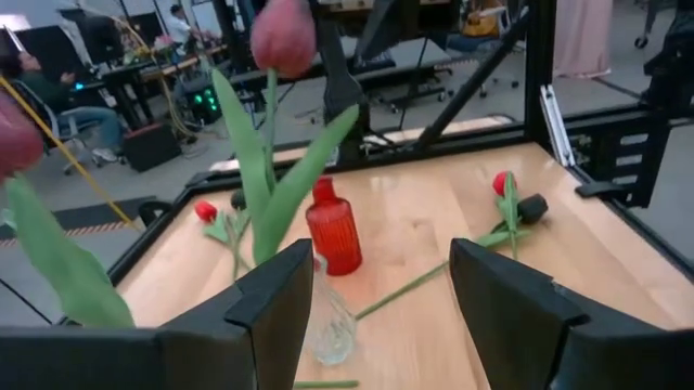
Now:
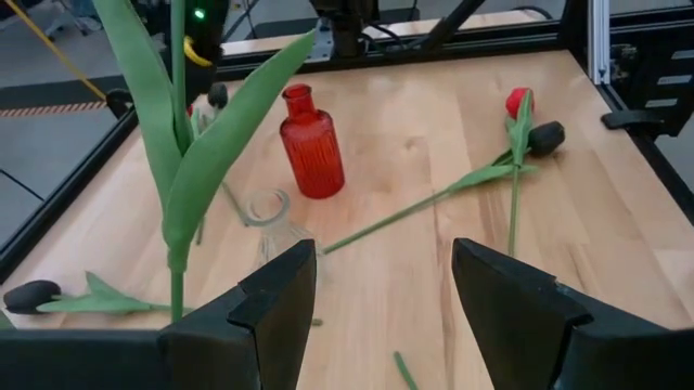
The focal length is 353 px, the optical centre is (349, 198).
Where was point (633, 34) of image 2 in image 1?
[585, 127]
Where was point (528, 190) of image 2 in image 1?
[526, 251]
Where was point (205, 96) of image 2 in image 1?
[227, 201]
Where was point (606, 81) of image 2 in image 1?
[572, 163]
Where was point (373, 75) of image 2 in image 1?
[375, 173]
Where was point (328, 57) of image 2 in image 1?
[334, 162]
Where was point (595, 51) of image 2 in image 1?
[557, 141]
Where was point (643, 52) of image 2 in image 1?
[597, 140]
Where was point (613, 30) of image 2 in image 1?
[567, 126]
